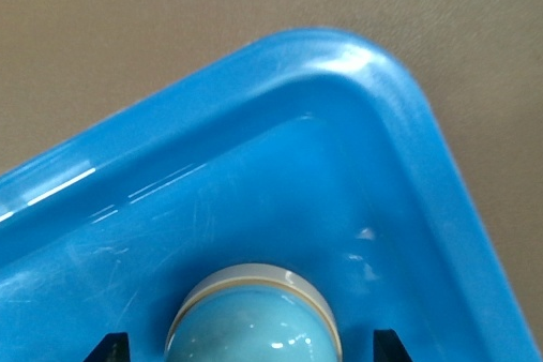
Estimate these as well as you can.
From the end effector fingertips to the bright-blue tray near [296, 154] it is 7.5 cm.
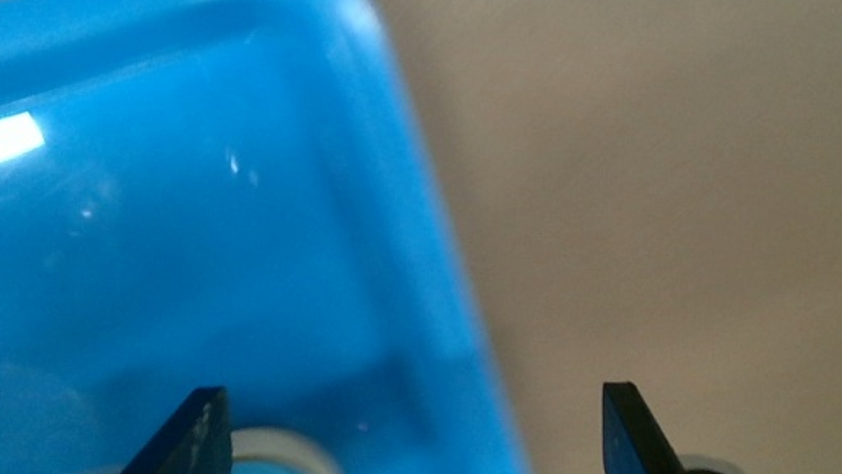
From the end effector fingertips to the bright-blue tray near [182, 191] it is 9.6 cm.
